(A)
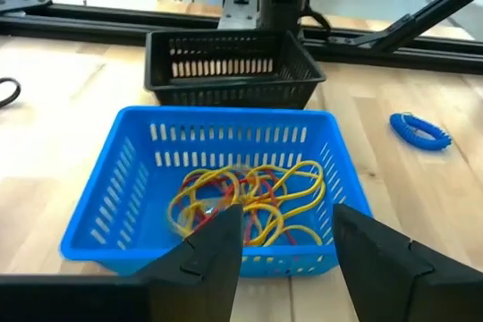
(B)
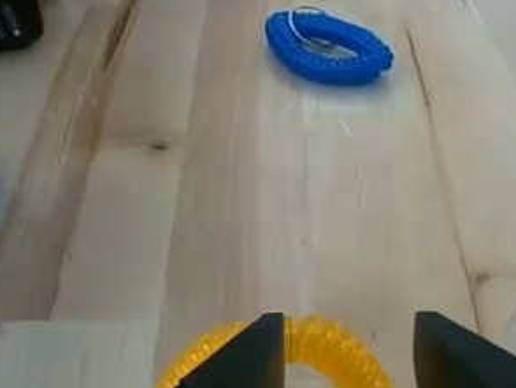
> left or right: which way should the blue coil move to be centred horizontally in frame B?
left
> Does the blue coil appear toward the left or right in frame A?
right
